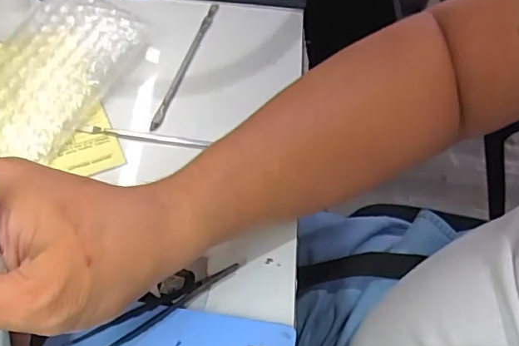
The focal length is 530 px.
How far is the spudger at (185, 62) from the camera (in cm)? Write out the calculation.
Endpoints: (215, 3), (152, 132)
True size: about 11.4 cm
Size in pixels = sqrt((215 - 152)^2 + (132 - 3)^2) = 144 px
Distance from the camera = focal length * true size / size in pixels = 530 * 11.4 / 144 = 42.0 cm
